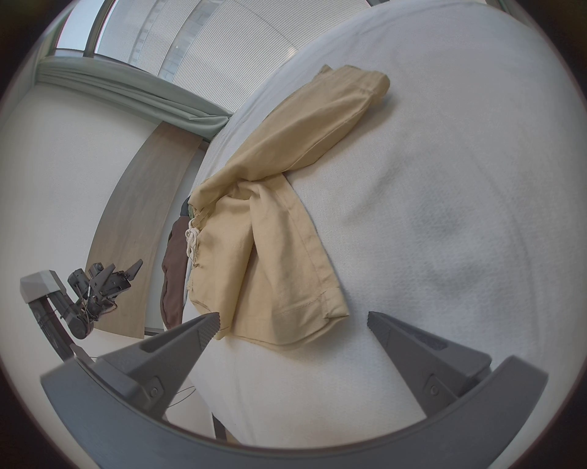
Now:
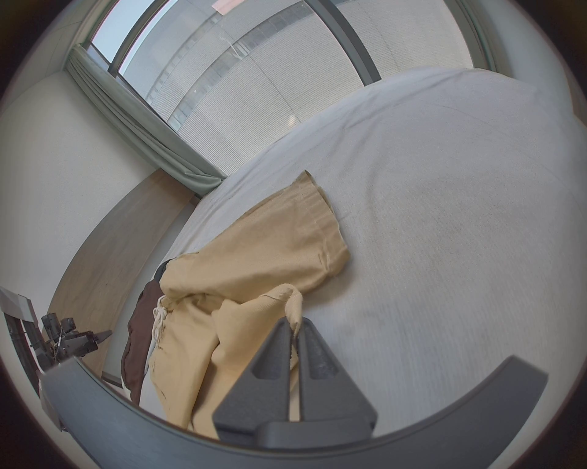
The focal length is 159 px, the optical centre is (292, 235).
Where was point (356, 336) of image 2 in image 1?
[413, 138]
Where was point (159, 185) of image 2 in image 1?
[166, 137]
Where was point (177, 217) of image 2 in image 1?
[190, 164]
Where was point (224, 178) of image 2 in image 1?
[231, 115]
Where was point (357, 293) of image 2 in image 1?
[402, 112]
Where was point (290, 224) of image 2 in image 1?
[323, 92]
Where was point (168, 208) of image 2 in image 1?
[180, 157]
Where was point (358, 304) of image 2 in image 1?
[407, 118]
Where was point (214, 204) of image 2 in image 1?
[227, 135]
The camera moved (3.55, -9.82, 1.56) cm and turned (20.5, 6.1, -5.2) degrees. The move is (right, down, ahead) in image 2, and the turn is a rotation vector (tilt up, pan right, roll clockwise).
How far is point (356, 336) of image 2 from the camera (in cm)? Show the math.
Match in image 1: (413, 138)
Lens distortion: too large to triangulate
Depth by eye ≈ 9.7 cm
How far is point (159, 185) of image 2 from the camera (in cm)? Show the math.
Match in image 1: (166, 137)
Lens distortion: too large to triangulate
Depth by eye ≈ 98.1 cm
